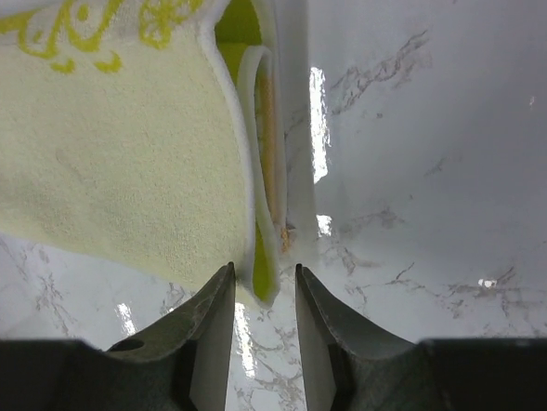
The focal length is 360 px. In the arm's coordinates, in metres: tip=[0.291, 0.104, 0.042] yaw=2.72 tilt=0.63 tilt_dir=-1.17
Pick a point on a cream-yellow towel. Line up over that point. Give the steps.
Cream-yellow towel: at (112, 146)
Where the gripper would land: (277, 260)
Error right in the picture ~ -0.095 m
Error up in the picture ~ 0.040 m
Picture right, in the arm's axes = (cos(yaw), sin(yaw)) = (cos(2.72), sin(2.72)) = (-0.912, 0.409)
Picture up, in the arm's axes = (-sin(yaw), cos(yaw)) = (-0.409, -0.912)
Move = error right * picture right + error up * picture up = -0.095 * (-0.912, 0.409) + 0.040 * (-0.409, -0.912) = (0.070, -0.075) m
New position = tip + move = (0.291, 0.104) + (0.070, -0.075) = (0.361, 0.029) m
Length of the move = sqrt(0.070**2 + (-0.075)**2) = 0.103 m
Lined up before moving (within 0.02 m)? 0.103 >= 0.02, so no
